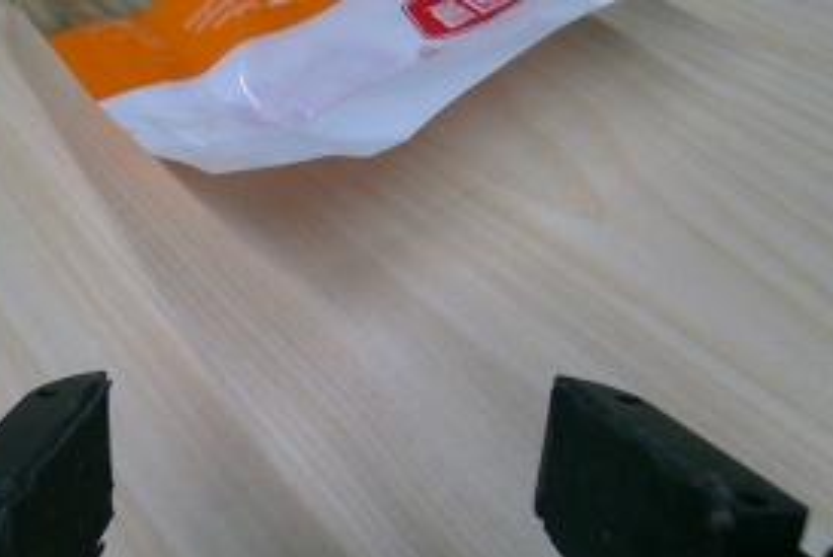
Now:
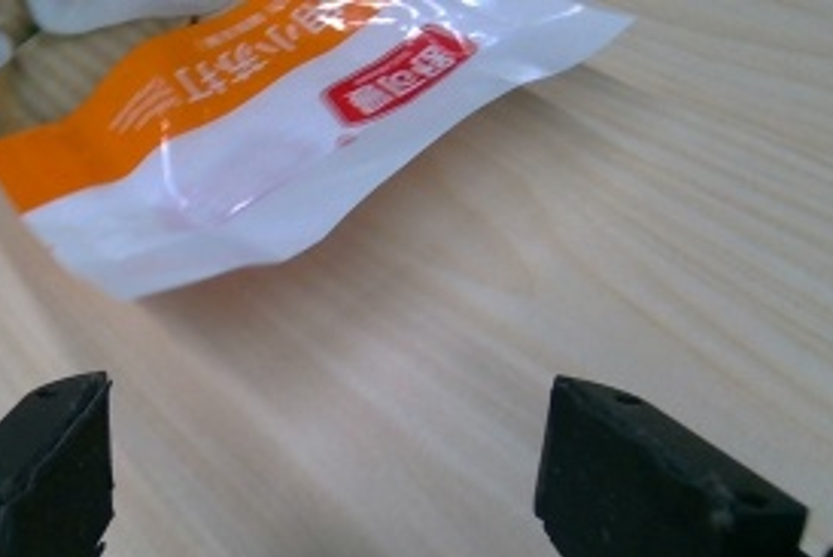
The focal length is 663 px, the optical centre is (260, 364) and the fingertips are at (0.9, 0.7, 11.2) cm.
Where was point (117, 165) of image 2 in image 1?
[193, 63]
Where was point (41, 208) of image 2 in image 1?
[117, 97]
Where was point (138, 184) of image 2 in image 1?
[215, 81]
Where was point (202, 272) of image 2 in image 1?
[284, 159]
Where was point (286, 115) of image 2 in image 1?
[367, 24]
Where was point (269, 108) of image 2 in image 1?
[350, 16]
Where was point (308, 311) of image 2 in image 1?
[377, 223]
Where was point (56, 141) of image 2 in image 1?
[130, 36]
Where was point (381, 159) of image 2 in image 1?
[463, 71]
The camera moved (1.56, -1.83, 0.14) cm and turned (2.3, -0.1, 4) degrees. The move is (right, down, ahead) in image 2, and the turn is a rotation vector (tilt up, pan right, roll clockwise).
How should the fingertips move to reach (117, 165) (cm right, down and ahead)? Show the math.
Same point in image 1: (193, 63)
Lens distortion: small
With the camera's turn undone = (193, 63) rotated by (-2.3, 0.1, -4) degrees = (176, 100)
Disparity in y = 100 - 165 = -65 px
Pixels from centre = 100 - 364 = -264 px
Depth = (focal length × move down - pixels from centre × move ahead) / disparity = (663 × (-1.83) - (-264) × 0.14) / (-65) = (-1213.29 - (-36.96)) / (-65) = -1176.33 / (-65) = 18.1 cm
Right of the camera = (x - centre x) × depth / focal length = (117 - 260) × 18.1 / 663 = -3.9 cm
Down from the camera = (y - centre y) × depth / focal length = (165 - 364) × 18.1 / 663 = -5.4 cm
Offset = (right, down, depth) - fingertips = (-3.9, -5.4, 18.1) - (0.9, 0.7, 11.2) = (-4.8, -6.1, 6.9) cm
Between the fingers? no
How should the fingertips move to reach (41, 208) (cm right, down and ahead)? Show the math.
Same point in image 1: (117, 97)
Lens distortion: small
With the camera's turn undone = (117, 97) rotated by (-2.3, 0.1, -4) degrees = (103, 138)
Disparity in y = 138 - 208 = -70 px
Pixels from centre = 138 - 364 = -226 px
Depth = (focal length × move down - pixels from centre × move ahead) / disparity = (663 × (-1.83) - (-226) × 0.14) / (-70) = (-1213.29 - (-31.64)) / (-70) = -1181.65 / (-70) = 16.9 cm
Right of the camera = (x - centre x) × depth / focal length = (41 - 260) × 16.9 / 663 = -5.6 cm
Down from the camera = (y - centre y) × depth / focal length = (208 - 364) × 16.9 / 663 = -4.0 cm
Offset = (right, down, depth) - fingertips = (-5.6, -4.0, 16.9) - (0.9, 0.7, 11.2) = (-6.5, -4.7, 5.7) cm
Between the fingers? no
